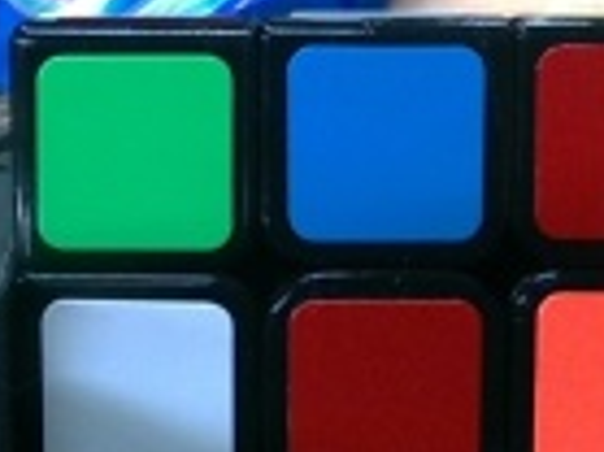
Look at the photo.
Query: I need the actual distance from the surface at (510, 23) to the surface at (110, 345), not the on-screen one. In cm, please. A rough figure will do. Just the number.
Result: 4
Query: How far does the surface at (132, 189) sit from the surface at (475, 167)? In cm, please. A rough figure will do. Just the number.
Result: 3
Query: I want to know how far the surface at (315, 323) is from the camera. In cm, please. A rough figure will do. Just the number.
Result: 8
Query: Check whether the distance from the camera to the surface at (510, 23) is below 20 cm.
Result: Yes.
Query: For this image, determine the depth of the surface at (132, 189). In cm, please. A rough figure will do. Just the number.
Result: 8
